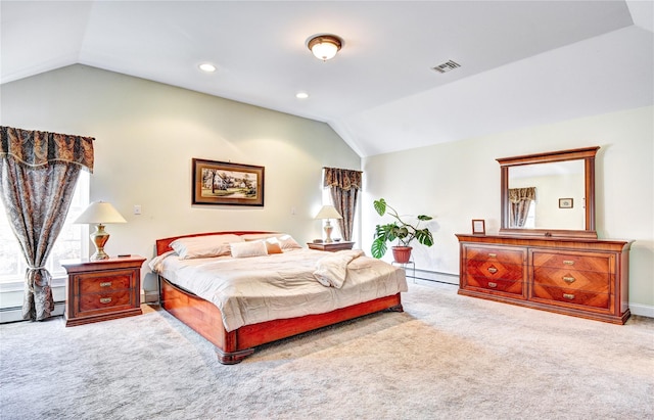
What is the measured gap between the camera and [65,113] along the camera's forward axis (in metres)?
3.75

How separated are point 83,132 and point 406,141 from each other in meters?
4.68

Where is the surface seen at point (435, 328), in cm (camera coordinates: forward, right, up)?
(333, 108, -117)

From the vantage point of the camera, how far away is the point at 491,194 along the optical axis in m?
4.98

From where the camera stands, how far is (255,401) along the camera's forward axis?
204cm

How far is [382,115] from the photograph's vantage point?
550 centimetres

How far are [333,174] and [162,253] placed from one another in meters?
3.10

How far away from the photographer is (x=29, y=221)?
341 cm

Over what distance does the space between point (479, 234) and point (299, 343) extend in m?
3.21

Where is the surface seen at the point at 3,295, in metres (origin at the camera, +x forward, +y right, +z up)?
(3.45, -3.31, -0.88)

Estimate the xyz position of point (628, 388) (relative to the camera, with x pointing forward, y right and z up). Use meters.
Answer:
(2.19, 1.96, -1.16)

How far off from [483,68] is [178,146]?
12.9 ft

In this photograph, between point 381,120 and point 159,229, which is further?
point 381,120

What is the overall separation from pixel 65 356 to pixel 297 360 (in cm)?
182

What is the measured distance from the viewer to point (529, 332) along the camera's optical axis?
126 inches

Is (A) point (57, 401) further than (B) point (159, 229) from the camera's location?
No

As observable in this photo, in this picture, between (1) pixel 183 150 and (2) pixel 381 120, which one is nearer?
(1) pixel 183 150

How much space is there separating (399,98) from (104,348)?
4.56m

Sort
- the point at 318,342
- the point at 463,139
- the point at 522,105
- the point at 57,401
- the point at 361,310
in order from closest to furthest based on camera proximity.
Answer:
the point at 57,401 < the point at 318,342 < the point at 361,310 < the point at 522,105 < the point at 463,139

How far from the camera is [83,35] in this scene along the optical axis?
319cm

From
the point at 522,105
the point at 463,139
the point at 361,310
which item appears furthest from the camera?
the point at 463,139

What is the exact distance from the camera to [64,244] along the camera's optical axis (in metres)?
3.87

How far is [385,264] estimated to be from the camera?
384 centimetres
